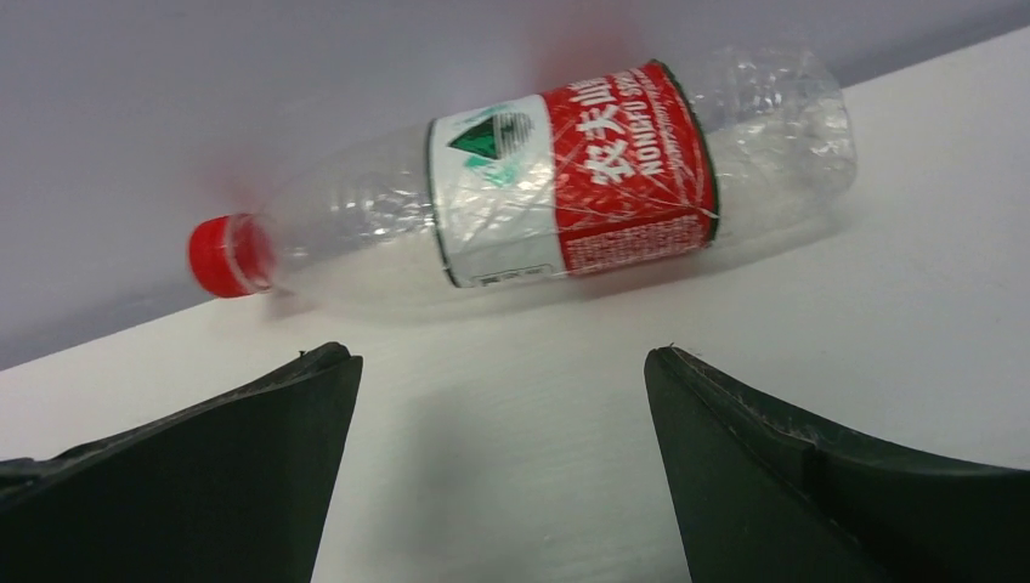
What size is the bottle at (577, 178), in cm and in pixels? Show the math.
Real span ≈ 22.1 cm
Edge pixels: (191, 263), (848, 119)
Span in the image = sqrt((848 - 191)^2 + (263 - 119)^2) = 673 px
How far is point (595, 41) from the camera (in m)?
0.182
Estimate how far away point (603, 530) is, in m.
0.147
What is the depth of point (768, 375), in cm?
15.8
